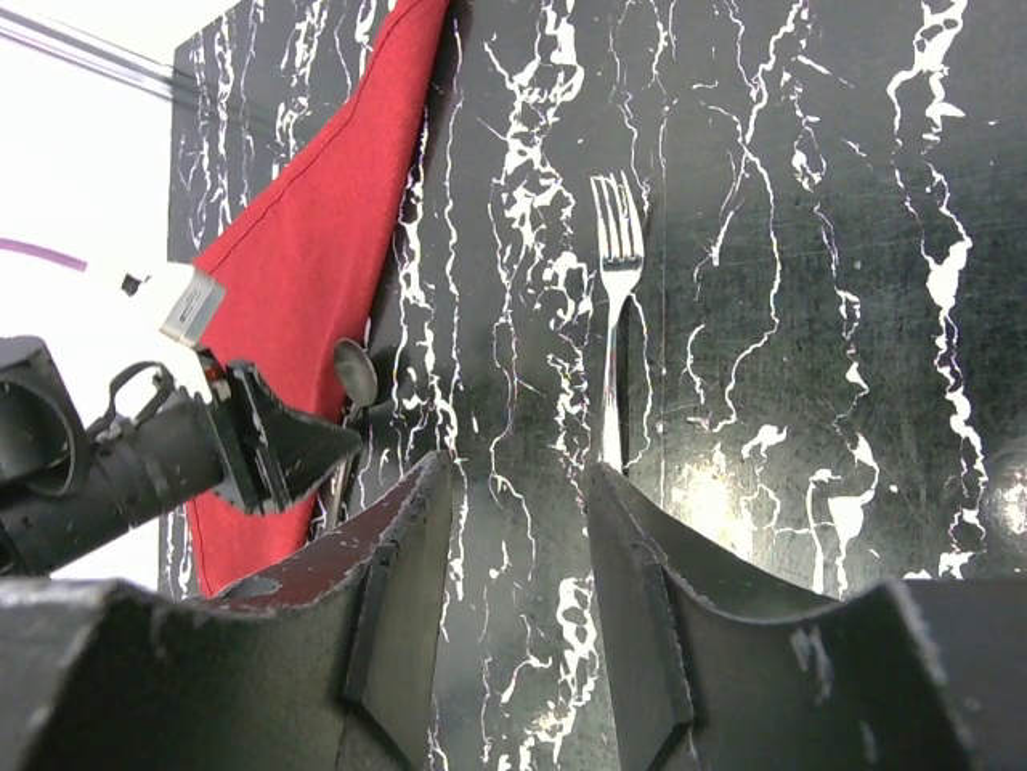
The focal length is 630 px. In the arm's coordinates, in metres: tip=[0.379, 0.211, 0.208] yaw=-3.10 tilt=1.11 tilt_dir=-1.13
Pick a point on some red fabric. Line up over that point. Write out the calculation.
Red fabric: at (297, 264)
Going straight down, the gripper lands at: (767, 464)
Error right in the image ≈ -0.375 m
Error up in the image ≈ 0.171 m
Image right, in the arm's axes = (cos(yaw), sin(yaw)) = (cos(-3.10), sin(-3.10)) = (-0.999, -0.042)
Image up, in the arm's axes = (-sin(yaw), cos(yaw)) = (0.042, -0.999)
Move = error right × image right + error up × image up = -0.375 × (-0.999, -0.042) + 0.171 × (0.042, -0.999) = (0.382, -0.155) m
Target = tip + move = (0.379, 0.211) + (0.382, -0.155) = (0.761, 0.056) m
Distance to move = √(0.382² + (-0.155)²) = 0.412 m
Lined up to begin with (within 0.02 m)? 0.412 ≥ 0.02, so no
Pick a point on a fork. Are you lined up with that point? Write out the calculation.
Fork: at (621, 248)
Going straight down, the gripper lands at: (767, 464)
Error right in the image ≈ -0.070 m
Error up in the image ≈ 0.120 m
Image right, in the arm's axes = (cos(yaw), sin(yaw)) = (cos(-3.10), sin(-3.10)) = (-0.999, -0.042)
Image up, in the arm's axes = (-sin(yaw), cos(yaw)) = (0.042, -0.999)
Move = error right × image right + error up × image up = -0.070 × (-0.999, -0.042) + 0.120 × (0.042, -0.999) = (0.075, -0.117) m
Target = tip + move = (0.379, 0.211) + (0.075, -0.117) = (0.454, 0.094) m
Distance to move = √(0.075² + (-0.117)²) = 0.139 m
Lined up (within 0.02 m)? 0.139 ≥ 0.02, so no
